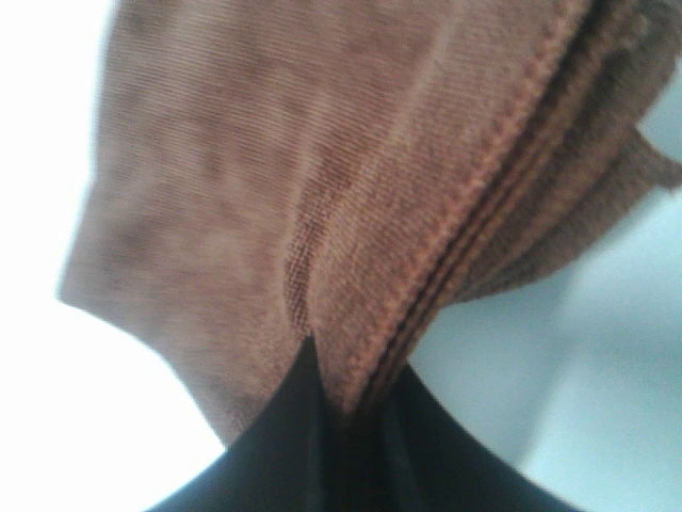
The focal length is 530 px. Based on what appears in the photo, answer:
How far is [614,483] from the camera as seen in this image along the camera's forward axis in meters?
0.13

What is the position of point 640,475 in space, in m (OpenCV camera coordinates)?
(0.071, 0.056, 0.128)

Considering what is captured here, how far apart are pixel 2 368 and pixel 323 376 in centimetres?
27.1

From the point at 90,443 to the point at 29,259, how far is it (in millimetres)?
94

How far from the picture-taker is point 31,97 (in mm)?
252

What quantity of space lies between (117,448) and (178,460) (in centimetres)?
4.1

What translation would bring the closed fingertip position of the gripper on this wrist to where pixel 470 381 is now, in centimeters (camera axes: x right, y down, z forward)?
(3.5, 0.8, 2.7)

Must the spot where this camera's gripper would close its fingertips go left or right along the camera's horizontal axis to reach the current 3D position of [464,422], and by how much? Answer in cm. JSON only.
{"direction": "right", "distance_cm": 3.4}

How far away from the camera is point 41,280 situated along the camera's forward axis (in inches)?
10.36

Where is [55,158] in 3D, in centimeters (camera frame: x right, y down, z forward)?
(-13.0, -3.6, 24.6)

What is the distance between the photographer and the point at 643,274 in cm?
12.3

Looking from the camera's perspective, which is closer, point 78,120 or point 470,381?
point 470,381

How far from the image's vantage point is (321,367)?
0.10m

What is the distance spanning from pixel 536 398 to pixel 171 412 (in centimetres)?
14.9

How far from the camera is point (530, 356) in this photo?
0.451 feet

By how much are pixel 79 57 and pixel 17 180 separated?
0.251 feet

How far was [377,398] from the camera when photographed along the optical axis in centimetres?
8.9

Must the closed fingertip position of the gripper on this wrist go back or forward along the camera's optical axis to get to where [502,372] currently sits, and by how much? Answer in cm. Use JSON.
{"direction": "forward", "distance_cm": 2.1}

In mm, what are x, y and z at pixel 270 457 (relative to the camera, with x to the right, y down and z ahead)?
(-10, 30, 73)

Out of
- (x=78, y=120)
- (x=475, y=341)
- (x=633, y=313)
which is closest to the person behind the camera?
(x=633, y=313)

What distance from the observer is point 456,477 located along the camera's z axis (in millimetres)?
67

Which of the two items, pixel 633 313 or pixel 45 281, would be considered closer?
pixel 633 313

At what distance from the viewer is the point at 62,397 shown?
264 mm

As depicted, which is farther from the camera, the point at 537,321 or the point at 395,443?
the point at 537,321

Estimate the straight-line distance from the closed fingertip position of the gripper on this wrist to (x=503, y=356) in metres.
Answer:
0.05

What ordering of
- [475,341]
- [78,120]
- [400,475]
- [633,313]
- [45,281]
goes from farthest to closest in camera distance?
[45,281] > [78,120] > [475,341] > [633,313] > [400,475]

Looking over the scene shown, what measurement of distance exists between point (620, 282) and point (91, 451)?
9.54 inches
